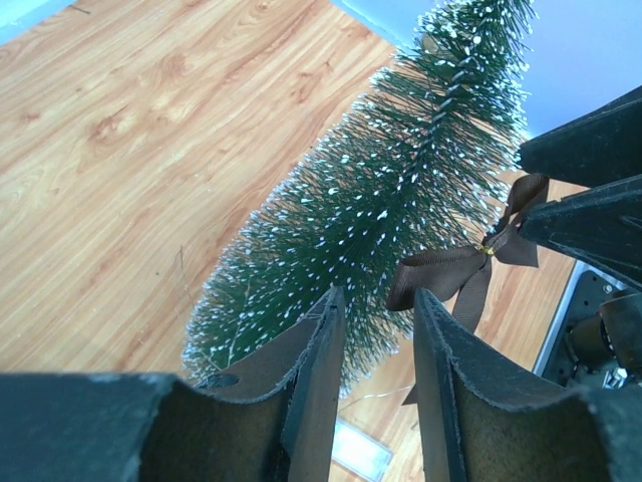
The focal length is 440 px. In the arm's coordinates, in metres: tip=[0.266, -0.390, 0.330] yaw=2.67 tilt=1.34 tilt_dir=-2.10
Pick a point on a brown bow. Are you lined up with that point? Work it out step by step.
Brown bow: pixel (449, 271)
Where the gripper would land if it went straight down: (376, 297)
Gap right in the picture ≈ 0.026 m
Gap up in the picture ≈ 0.011 m
Picture right, in the arm's axes = (cos(yaw), sin(yaw)) = (cos(2.67), sin(2.67)) = (-0.891, 0.454)
Picture up, in the arm's axes = (-sin(yaw), cos(yaw)) = (-0.454, -0.891)
Move = gap right · picture right + gap up · picture up = 0.026 · (-0.891, 0.454) + 0.011 · (-0.454, -0.891) = (-0.028, 0.002) m
Target = tip + move = (0.266, -0.390) + (-0.028, 0.002) = (0.238, -0.388) m
Length of the move = √((-0.028)² + 0.002²) = 0.028 m
Lined up (within 0.02 m)? 0.028 ≥ 0.02, so no
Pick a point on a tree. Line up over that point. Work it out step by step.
Tree: pixel (381, 198)
Where the gripper would land if it went straight down: (376, 297)
Gap right in the picture ≈ 0.002 m
Gap up in the picture ≈ 0.040 m
Picture right, in the arm's axes = (cos(yaw), sin(yaw)) = (cos(2.67), sin(2.67)) = (-0.891, 0.454)
Picture up, in the arm's axes = (-sin(yaw), cos(yaw)) = (-0.454, -0.891)
Move = gap right · picture right + gap up · picture up = 0.002 · (-0.891, 0.454) + 0.040 · (-0.454, -0.891) = (-0.020, -0.035) m
Target = tip + move = (0.266, -0.390) + (-0.020, -0.035) = (0.246, -0.425) m
Length of the move = √((-0.020)² + (-0.035)²) = 0.040 m
Lined up to begin with (within 0.02 m)? 0.040 ≥ 0.02, so no
